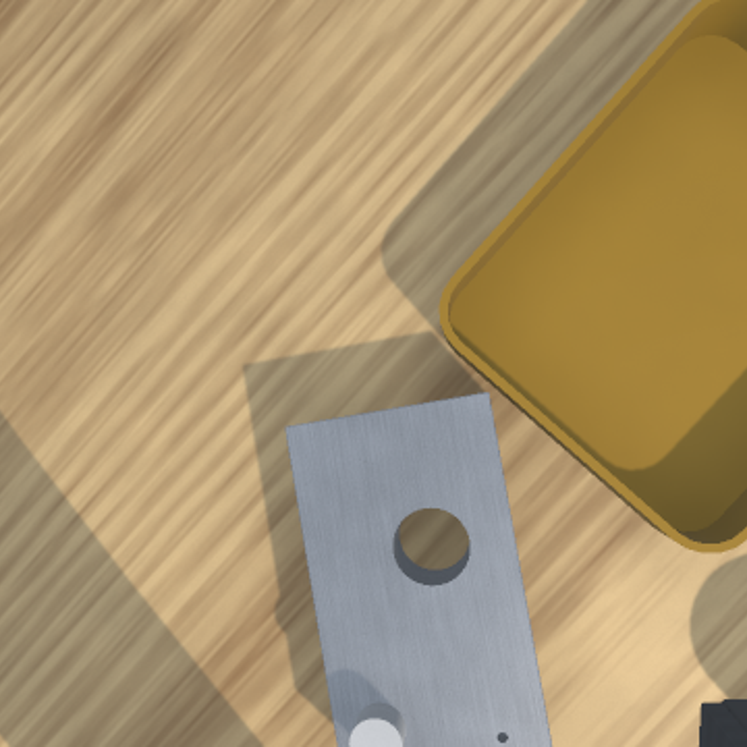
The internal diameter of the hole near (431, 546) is 3.2 cm.
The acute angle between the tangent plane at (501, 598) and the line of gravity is 90°.
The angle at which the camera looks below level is 84°.
